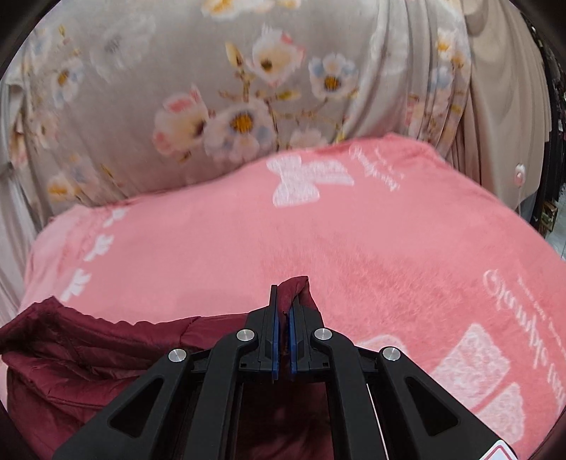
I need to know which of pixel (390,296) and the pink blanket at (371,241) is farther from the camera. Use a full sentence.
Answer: In this photo, of pixel (390,296) and the pink blanket at (371,241), the more distant one is the pink blanket at (371,241).
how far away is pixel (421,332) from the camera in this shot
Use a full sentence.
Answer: Measured from the camera, pixel (421,332) is 19.6cm away.
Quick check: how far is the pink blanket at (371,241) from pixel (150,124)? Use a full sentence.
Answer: The pink blanket at (371,241) and pixel (150,124) are 61.9cm apart.
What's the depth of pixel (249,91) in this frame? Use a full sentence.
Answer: Pixel (249,91) is at a depth of 50.8cm.
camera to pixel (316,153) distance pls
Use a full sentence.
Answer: The distance between the lens and pixel (316,153) is 67.1cm.
